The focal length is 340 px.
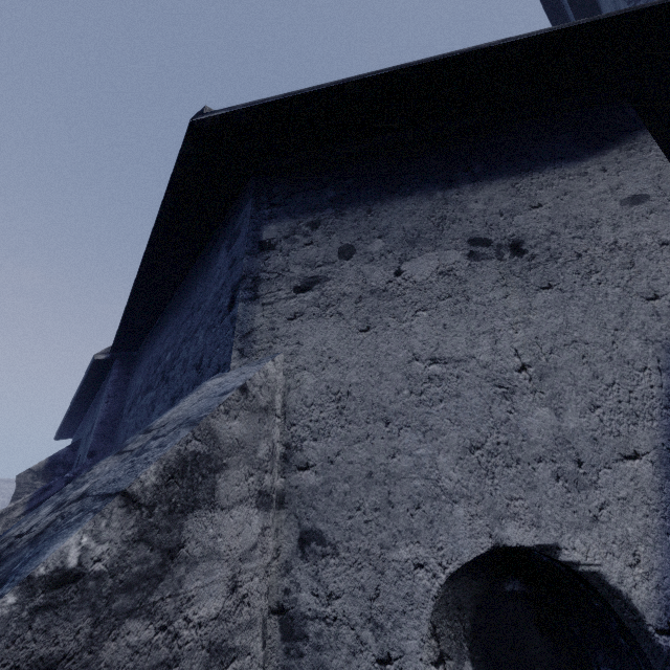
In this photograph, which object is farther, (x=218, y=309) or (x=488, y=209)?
(x=218, y=309)

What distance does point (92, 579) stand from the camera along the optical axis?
1.14 m

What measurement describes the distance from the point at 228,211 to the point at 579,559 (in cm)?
421

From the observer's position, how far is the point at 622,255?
2225mm

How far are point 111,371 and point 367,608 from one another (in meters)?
7.71

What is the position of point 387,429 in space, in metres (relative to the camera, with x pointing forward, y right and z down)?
(2.07, 0.33, 0.59)

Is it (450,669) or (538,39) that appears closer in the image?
(450,669)

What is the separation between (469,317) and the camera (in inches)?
89.4

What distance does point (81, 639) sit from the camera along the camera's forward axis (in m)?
1.09

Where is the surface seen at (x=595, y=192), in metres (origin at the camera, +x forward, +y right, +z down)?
(2.48, 1.92, -1.06)

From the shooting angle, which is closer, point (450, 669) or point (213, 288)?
point (450, 669)

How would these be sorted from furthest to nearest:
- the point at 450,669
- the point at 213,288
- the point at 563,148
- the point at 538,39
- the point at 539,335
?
the point at 213,288 > the point at 563,148 > the point at 538,39 > the point at 539,335 > the point at 450,669

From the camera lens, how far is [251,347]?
8.36ft

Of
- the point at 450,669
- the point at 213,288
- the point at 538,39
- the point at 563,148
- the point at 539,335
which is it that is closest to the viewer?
the point at 450,669

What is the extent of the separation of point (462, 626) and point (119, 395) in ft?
24.6

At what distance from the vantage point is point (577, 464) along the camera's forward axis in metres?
1.79

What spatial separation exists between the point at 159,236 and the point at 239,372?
8.86ft

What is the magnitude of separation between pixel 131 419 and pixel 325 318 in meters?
4.81

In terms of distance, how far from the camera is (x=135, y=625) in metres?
1.22

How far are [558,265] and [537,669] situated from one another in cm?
225

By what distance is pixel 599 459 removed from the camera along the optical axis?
178 centimetres

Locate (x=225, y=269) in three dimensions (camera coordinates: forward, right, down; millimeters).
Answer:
(3361, -1098, -657)

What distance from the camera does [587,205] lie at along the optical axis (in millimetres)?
2441
